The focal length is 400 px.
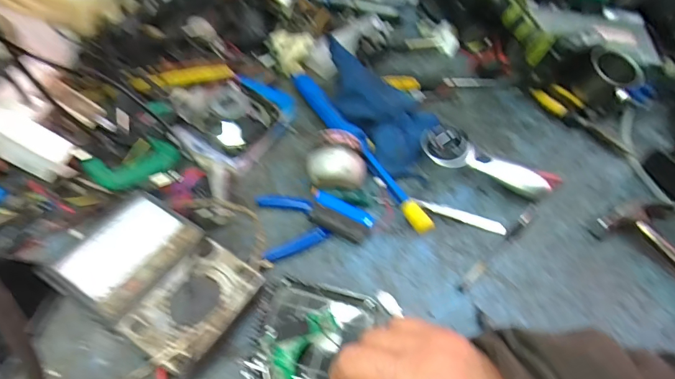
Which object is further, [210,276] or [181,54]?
[181,54]

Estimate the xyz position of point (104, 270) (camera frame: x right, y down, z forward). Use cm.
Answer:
(-21.6, 7.5, 37.4)

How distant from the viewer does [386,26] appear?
704mm

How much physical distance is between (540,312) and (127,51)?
0.597m

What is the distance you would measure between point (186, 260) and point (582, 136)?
53.9 centimetres

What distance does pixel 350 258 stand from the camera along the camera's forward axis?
43.6 centimetres

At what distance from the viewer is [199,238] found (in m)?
0.388

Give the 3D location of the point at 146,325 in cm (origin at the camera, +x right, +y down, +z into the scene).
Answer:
(-16.3, 11.6, 34.5)

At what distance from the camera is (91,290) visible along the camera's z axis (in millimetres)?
361

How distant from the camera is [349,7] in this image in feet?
2.277

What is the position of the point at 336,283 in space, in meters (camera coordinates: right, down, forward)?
(-0.001, 0.097, 0.418)

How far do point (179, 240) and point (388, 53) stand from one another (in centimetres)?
45.2

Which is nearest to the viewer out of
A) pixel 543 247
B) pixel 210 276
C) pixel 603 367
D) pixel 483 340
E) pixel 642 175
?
pixel 603 367

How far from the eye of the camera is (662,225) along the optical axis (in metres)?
0.486

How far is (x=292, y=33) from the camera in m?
0.608

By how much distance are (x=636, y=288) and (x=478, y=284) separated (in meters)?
0.173

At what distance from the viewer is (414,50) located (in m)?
0.677

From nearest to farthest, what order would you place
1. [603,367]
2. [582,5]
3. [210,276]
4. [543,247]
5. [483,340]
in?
[603,367], [483,340], [210,276], [543,247], [582,5]

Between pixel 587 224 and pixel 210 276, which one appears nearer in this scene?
pixel 210 276

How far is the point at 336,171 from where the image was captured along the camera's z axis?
17.55 inches

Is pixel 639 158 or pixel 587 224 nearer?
pixel 587 224

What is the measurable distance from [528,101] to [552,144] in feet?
0.309

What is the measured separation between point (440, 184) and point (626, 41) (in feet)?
1.446
